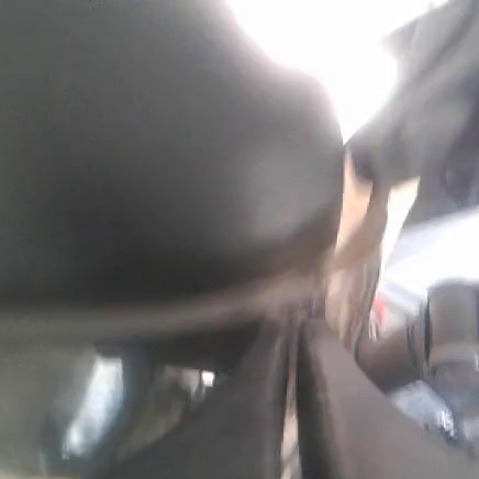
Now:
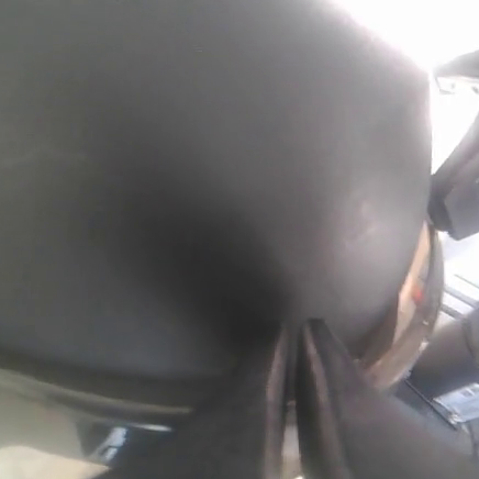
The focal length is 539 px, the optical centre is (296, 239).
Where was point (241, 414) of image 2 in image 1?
on the gripper
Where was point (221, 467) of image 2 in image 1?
on the gripper
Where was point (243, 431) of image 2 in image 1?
on the gripper
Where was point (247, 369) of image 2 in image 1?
on the gripper
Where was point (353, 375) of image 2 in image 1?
on the gripper
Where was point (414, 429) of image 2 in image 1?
on the gripper
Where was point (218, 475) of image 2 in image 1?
on the gripper
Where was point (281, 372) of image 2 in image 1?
on the gripper
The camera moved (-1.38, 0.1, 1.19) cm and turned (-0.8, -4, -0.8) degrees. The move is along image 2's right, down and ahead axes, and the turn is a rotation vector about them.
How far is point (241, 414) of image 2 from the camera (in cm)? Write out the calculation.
Same point in image 1: it moves with the camera, so can't triangulate
Depth: about 7.6 cm
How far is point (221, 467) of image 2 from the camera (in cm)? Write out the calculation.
Same point in image 1: it moves with the camera, so can't triangulate
Depth: about 6.1 cm
